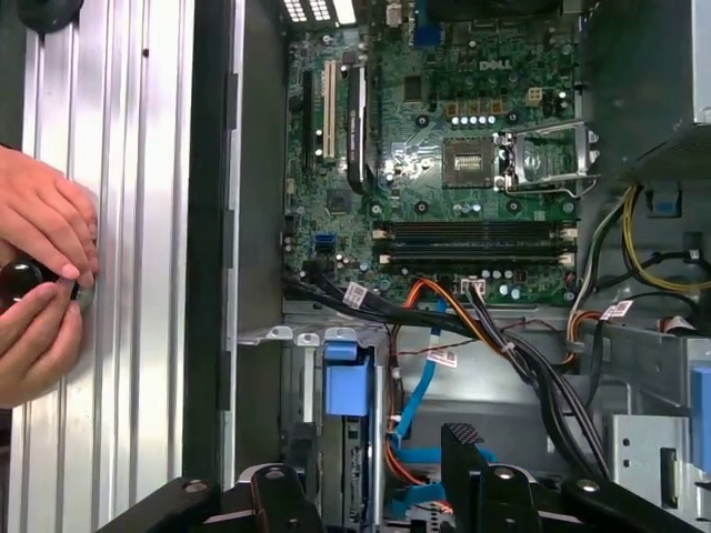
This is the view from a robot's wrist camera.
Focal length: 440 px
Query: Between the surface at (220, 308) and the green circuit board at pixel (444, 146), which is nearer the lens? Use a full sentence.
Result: Comparing the green circuit board at pixel (444, 146) with the surface at (220, 308), the nearer to the camera is the surface at (220, 308).
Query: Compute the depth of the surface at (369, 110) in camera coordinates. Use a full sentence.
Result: From where the picture was taken, the surface at (369, 110) is about 32.3 cm away.
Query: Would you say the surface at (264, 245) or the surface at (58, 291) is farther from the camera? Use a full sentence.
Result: Out of the surface at (264, 245) and the surface at (58, 291), the one further from the camera is the surface at (58, 291).
